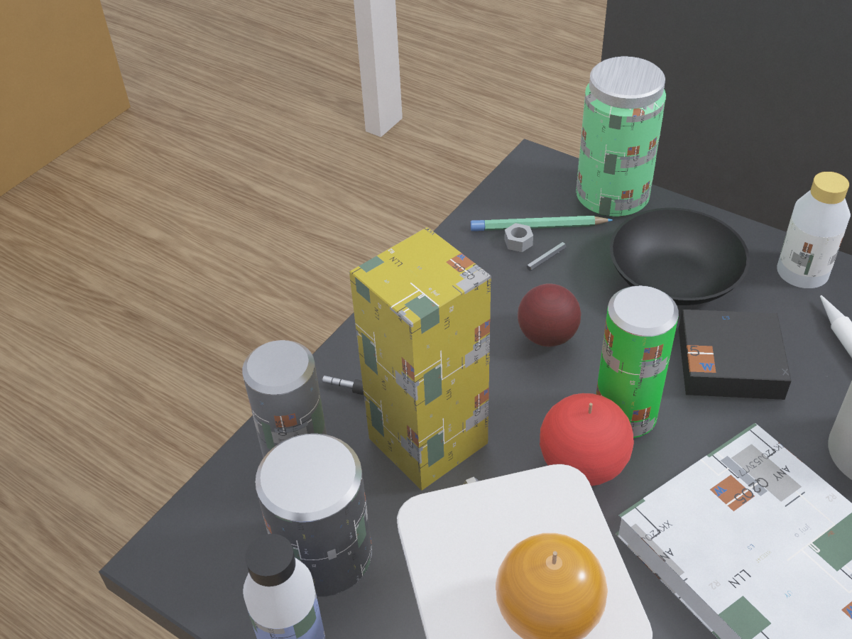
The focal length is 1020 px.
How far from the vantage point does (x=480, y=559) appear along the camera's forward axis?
0.663 metres

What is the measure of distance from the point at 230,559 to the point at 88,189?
182.5 centimetres

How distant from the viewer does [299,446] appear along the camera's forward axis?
721 millimetres

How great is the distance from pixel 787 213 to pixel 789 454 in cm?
55.0

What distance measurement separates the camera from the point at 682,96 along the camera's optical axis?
125.1 cm

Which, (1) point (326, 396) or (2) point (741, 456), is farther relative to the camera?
(1) point (326, 396)

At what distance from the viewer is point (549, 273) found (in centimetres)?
99.4

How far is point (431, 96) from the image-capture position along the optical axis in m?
2.640

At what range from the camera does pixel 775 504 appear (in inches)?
30.40

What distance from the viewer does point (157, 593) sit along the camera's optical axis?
0.767m

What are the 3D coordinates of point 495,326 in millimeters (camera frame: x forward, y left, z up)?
(947, -64, -7)

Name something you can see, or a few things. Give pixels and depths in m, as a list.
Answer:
- box (733, 354): 0.879 m
- can (282, 392): 0.730 m

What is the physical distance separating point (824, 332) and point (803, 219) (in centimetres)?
10.5

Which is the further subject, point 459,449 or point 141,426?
point 141,426

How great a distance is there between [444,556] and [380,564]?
126mm

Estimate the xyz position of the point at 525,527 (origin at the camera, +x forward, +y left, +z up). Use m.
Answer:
(0.678, -0.066, -0.138)

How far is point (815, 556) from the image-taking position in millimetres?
741

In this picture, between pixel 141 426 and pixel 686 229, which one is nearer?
pixel 686 229
